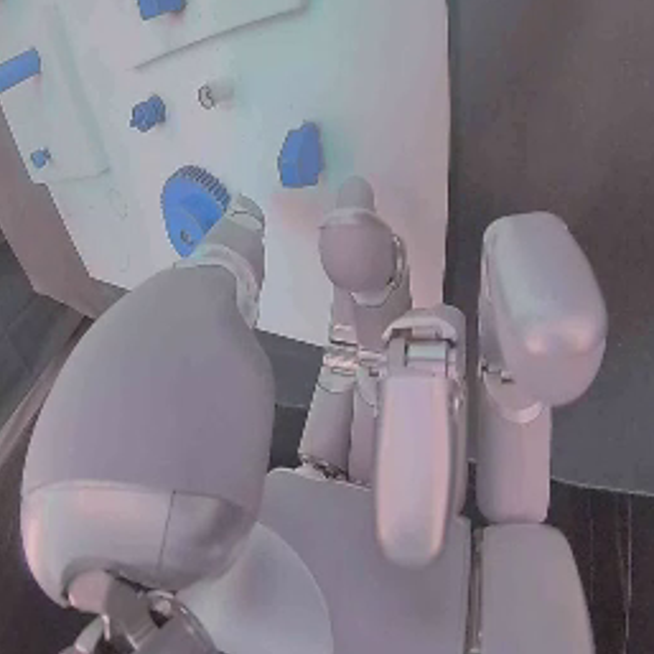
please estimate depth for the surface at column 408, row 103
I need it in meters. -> 0.120 meters.
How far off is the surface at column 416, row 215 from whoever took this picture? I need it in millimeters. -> That's 147 millimeters.
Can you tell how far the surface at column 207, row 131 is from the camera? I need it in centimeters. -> Roughly 16.4 centimeters.
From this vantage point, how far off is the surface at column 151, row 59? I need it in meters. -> I'd estimate 0.145 meters.
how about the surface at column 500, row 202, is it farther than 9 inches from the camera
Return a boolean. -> false
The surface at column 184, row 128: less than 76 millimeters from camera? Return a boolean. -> false
